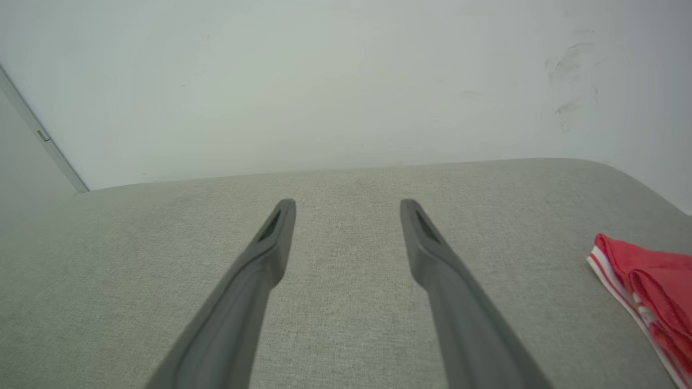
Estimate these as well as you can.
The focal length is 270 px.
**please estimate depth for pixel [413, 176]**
Pixel [413, 176] is at a depth of 40.8 centimetres.

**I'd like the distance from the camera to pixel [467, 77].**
The distance between the lens and pixel [467, 77] is 53.3 centimetres.

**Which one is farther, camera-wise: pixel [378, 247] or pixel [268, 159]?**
As for pixel [378, 247] and pixel [268, 159], the farther away is pixel [268, 159].

